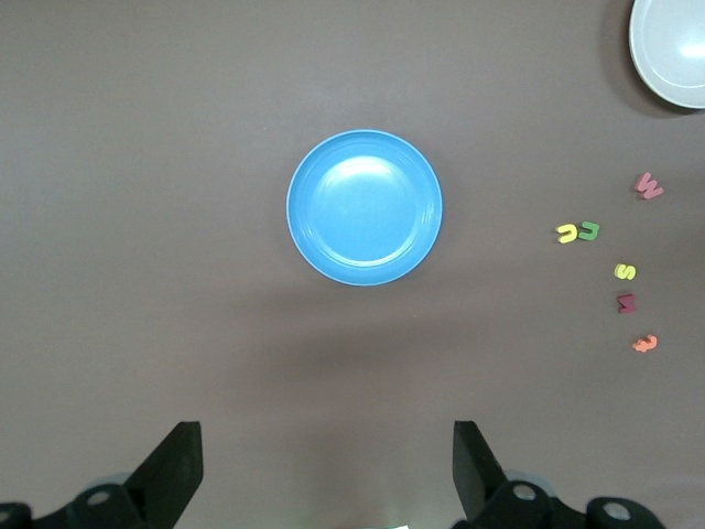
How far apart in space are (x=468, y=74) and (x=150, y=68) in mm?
398

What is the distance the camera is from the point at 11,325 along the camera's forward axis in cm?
59.4

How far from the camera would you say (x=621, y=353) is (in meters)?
0.608

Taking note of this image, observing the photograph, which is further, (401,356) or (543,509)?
(401,356)

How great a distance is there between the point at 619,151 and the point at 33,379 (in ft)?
2.853

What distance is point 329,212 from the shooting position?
0.561 metres

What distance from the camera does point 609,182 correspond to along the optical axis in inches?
22.05

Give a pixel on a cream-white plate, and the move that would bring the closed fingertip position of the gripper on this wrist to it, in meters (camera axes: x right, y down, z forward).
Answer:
(672, 50), offset (0.399, -0.332, 0.357)

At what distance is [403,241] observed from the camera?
22.34 inches

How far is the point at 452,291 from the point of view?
588 mm

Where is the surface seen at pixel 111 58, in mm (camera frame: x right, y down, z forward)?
(-304, -262, 527)

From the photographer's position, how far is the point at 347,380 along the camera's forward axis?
613 mm

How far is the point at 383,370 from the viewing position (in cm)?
61.0

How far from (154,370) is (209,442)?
135 mm

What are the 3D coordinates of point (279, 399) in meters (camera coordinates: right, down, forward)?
(-0.111, 0.189, 0.618)

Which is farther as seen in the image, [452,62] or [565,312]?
[565,312]

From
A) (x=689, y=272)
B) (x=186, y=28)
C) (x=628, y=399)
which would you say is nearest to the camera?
(x=186, y=28)

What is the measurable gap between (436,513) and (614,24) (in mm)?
720

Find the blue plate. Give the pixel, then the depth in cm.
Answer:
(364, 207), 56.0 cm
